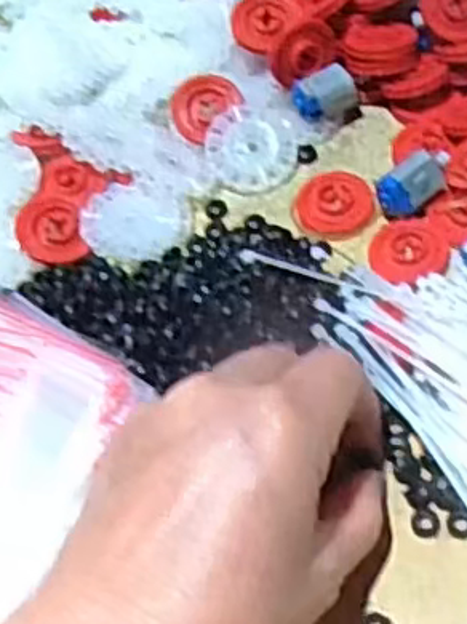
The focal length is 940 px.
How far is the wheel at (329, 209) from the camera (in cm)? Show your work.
Edge pixels: (292, 208), (377, 208)
True size ≈ 3.6 cm
Apparent size = 377 - 292 = 85 px
Depth = focal length * true size / apparent size = 940 * 3.6 / 85 = 39.8 cm
